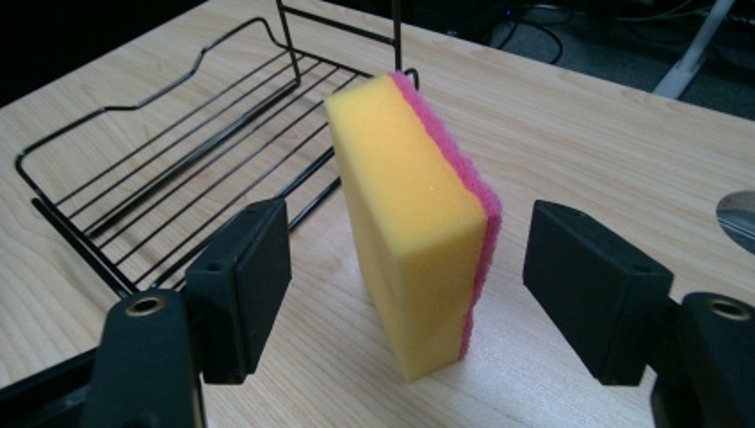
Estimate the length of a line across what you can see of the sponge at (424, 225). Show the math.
Physical span ~ 10.3 cm
Endpoints: (369, 81), (469, 339)
Span in pixels = sqrt((469 - 369)**2 + (339 - 81)**2) = 277 px
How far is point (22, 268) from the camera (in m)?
0.24
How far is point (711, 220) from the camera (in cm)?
20.9
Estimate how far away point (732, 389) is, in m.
0.05
